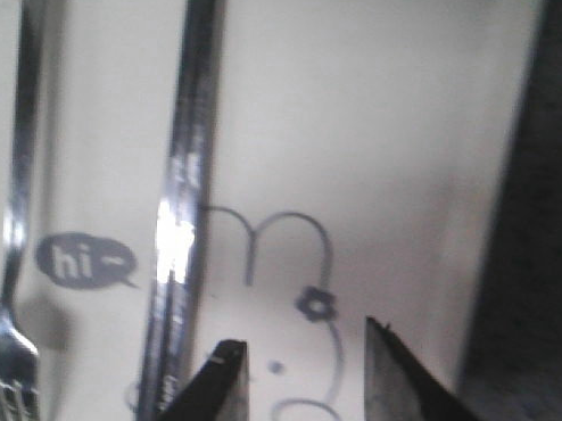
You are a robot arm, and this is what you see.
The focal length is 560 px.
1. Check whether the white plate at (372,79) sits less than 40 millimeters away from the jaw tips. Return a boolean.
false
